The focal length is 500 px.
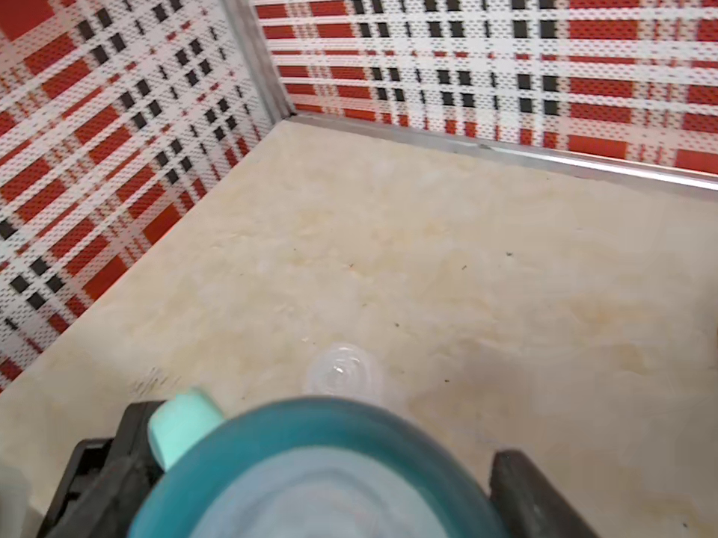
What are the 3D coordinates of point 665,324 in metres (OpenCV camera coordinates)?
(0.261, 0.042, 0.469)

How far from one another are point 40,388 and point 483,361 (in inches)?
20.51

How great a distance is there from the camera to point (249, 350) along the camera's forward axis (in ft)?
1.833

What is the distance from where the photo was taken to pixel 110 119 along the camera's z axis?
665 millimetres

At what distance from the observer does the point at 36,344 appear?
67.2cm

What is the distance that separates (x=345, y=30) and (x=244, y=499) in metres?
0.733

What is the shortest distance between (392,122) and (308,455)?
0.768 metres

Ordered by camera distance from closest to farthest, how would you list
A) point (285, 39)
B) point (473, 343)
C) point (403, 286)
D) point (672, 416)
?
point (672, 416) < point (473, 343) < point (403, 286) < point (285, 39)

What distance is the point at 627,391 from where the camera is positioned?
44.2 centimetres

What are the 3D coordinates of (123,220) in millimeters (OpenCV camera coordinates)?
(-360, -70, 727)

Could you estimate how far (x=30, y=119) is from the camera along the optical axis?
0.579m

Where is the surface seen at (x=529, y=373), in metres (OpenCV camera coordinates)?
(0.147, 0.082, 0.470)

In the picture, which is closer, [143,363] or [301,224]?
[143,363]

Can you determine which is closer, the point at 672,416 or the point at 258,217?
the point at 672,416

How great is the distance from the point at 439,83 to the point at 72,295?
23.46 inches

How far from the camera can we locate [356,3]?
668mm

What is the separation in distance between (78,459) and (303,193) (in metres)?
0.567

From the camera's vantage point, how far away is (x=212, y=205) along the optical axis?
2.462ft

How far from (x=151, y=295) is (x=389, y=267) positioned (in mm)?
322

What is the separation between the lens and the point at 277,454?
0.079 m

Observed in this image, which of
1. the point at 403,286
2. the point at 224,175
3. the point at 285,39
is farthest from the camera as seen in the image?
the point at 224,175

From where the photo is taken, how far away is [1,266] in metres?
0.605

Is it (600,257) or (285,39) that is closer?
(600,257)
